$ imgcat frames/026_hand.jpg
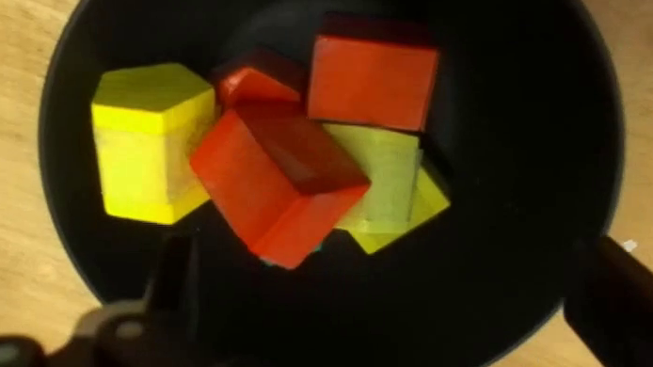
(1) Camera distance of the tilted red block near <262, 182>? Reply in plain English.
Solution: By my estimate, the tilted red block near <262, 182> is 19.8 centimeters from the camera.
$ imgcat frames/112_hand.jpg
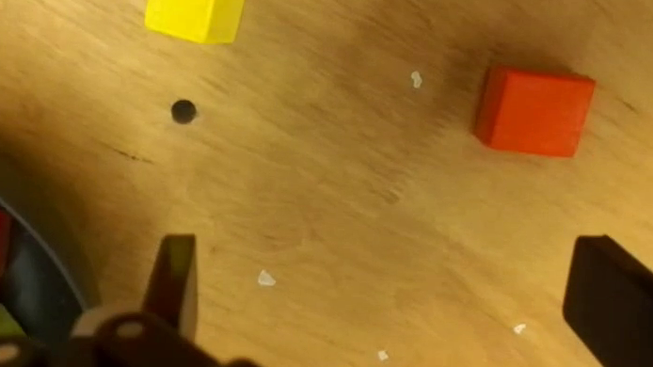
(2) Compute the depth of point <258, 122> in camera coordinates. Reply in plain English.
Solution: Point <258, 122> appears at a camera distance of 25.7 centimeters.
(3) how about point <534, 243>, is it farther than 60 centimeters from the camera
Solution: No
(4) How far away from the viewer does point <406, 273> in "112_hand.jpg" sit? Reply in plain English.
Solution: The distance from the camera to point <406, 273> in "112_hand.jpg" is 28.5 centimeters.
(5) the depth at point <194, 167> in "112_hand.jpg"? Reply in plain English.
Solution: Point <194, 167> in "112_hand.jpg" has a depth from the camera of 26.0 centimeters.
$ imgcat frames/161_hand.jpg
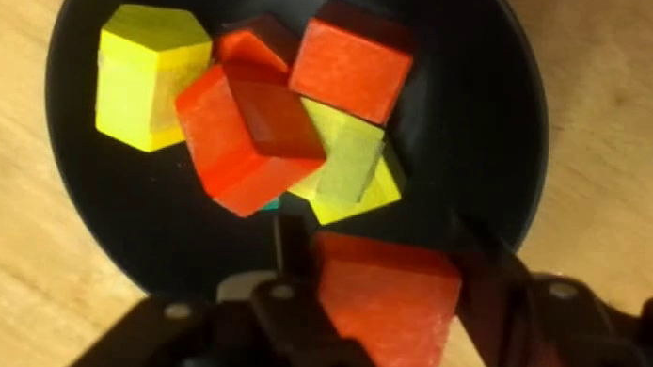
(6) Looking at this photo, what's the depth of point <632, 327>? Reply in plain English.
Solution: From where the picture was taken, point <632, 327> is about 12.8 centimeters away.
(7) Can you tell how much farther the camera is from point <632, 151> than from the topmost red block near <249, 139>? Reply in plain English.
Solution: Subtracting the depth of the topmost red block near <249, 139> from that of point <632, 151> gives 6.0 centimeters.
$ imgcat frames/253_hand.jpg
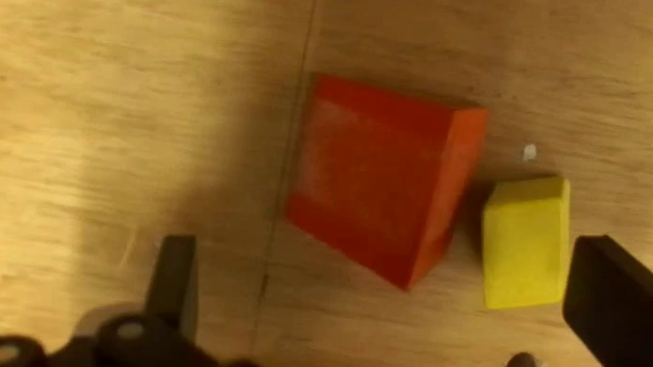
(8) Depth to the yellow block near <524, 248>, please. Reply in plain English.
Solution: The yellow block near <524, 248> sits 17.5 centimeters from the camera.
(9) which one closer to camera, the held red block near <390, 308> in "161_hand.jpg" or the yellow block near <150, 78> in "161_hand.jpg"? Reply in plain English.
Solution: Of the held red block near <390, 308> in "161_hand.jpg" and the yellow block near <150, 78> in "161_hand.jpg", nearest the camera position is the held red block.
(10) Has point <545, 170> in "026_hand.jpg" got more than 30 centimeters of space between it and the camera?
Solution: No
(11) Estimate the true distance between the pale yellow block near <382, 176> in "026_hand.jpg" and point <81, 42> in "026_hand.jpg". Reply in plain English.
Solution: A straight line from the pale yellow block near <382, 176> in "026_hand.jpg" to point <81, 42> in "026_hand.jpg" would be 10.3 centimeters long.
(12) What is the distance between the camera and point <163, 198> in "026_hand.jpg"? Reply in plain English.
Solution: In camera coordinates, point <163, 198> in "026_hand.jpg" has a depth of 21.1 centimeters.
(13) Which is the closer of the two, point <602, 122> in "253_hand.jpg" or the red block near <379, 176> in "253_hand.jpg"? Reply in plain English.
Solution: Between the red block near <379, 176> in "253_hand.jpg" and point <602, 122> in "253_hand.jpg", the nearer to the camera turns out to be the red block near <379, 176> in "253_hand.jpg".
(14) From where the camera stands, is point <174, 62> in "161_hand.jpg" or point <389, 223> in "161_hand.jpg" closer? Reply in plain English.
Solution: From the camera's viewpoint, the closer of point <174, 62> in "161_hand.jpg" and point <389, 223> in "161_hand.jpg" is point <174, 62> in "161_hand.jpg".
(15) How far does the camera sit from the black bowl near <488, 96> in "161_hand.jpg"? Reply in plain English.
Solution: Looking through the camera, the black bowl near <488, 96> in "161_hand.jpg" is about 24.2 centimeters away.
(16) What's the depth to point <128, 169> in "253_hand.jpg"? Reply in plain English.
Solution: The distance between the camera and point <128, 169> in "253_hand.jpg" comes out to 17.5 centimeters.
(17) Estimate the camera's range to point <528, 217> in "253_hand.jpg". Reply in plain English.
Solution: The distance between the camera and point <528, 217> in "253_hand.jpg" comes out to 17.3 centimeters.
